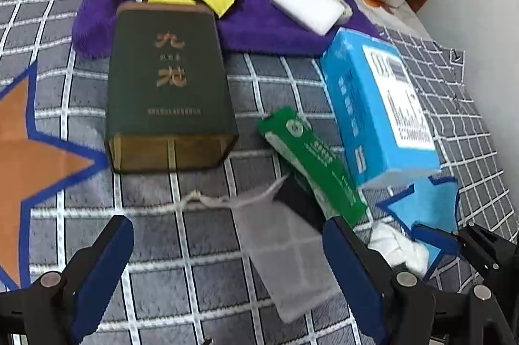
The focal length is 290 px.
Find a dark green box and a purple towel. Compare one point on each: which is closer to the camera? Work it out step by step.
Dark green box: pixel (170, 118), depth ~ 16.2 cm
Purple towel: pixel (252, 26), depth ~ 26.3 cm
Depths: 16.2 < 26.3
Closer to the camera: dark green box
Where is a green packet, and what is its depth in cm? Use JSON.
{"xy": [284, 131], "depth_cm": 25.0}
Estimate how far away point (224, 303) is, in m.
0.179
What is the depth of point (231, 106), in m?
0.180
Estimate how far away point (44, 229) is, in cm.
16.4
